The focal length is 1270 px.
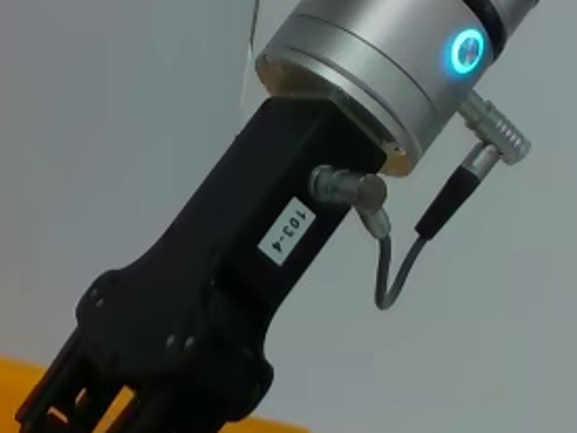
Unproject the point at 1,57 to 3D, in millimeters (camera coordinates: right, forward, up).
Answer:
(-140, 616, 78)

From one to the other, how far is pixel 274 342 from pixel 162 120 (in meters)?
0.198

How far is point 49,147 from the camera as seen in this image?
2.209 ft

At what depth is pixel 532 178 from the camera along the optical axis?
2.766ft

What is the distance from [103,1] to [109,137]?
0.080m

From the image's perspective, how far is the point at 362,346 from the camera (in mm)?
884

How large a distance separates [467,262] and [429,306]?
0.040m

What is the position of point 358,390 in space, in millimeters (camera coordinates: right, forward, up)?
(49, 886, -121)

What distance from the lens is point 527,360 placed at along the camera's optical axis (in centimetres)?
84.7

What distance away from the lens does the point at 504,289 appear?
85.1 centimetres

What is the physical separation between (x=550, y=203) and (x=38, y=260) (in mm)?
345

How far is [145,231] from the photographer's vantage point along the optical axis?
31.64 inches

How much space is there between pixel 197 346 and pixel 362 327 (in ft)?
1.718

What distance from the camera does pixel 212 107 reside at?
870 millimetres

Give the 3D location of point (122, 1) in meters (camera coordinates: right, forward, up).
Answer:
(-0.095, 0.725, 0.123)

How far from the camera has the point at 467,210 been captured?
0.857 meters

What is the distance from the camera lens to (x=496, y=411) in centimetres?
85.4

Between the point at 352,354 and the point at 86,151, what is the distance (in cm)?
27.0
